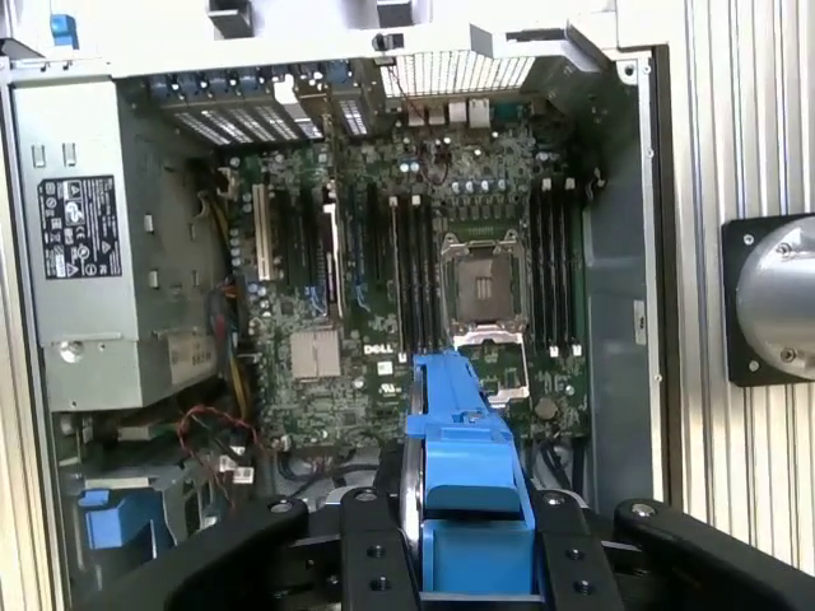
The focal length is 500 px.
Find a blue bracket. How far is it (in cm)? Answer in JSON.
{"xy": [474, 474], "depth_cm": 9.5}
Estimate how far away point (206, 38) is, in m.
0.468
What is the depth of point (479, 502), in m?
0.092
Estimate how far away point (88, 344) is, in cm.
32.2
